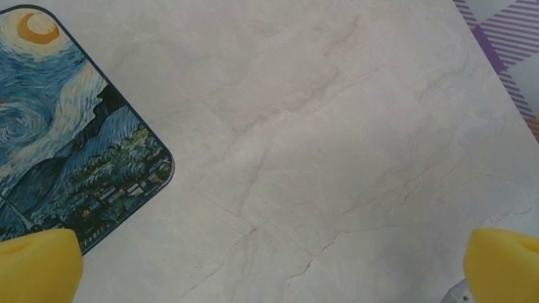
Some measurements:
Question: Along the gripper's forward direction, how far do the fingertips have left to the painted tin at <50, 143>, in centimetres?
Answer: 9.3

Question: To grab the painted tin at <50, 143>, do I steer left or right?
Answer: left

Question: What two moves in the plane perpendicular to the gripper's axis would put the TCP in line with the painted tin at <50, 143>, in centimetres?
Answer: left by 10.9; down by 2.7

